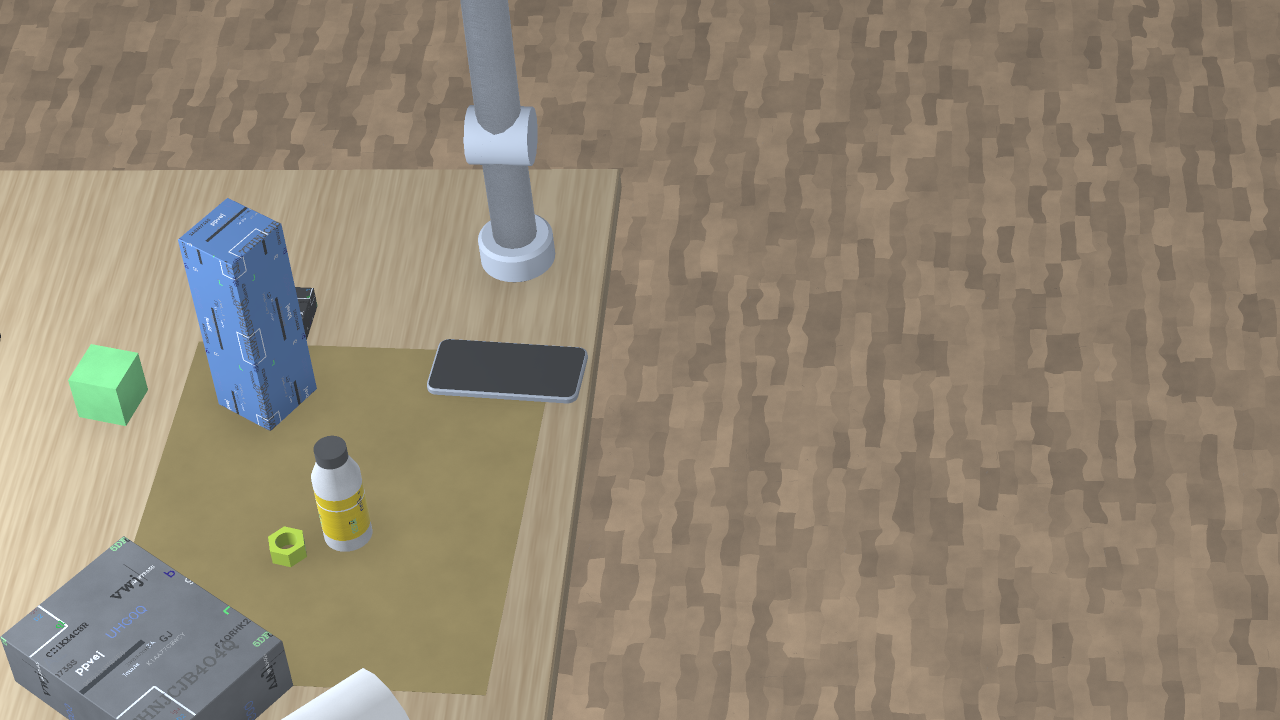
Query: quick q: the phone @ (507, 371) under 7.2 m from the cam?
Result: yep
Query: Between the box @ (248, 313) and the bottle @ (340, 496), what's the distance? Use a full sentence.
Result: The actual distance between the box @ (248, 313) and the bottle @ (340, 496) is close to 0.20 m.
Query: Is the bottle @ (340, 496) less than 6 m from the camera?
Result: yep
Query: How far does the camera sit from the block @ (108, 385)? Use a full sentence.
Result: From the lens, the block @ (108, 385) is about 2.89 m away.
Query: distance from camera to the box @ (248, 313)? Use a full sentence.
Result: In camera coordinates, the box @ (248, 313) has a depth of 2.80 m.
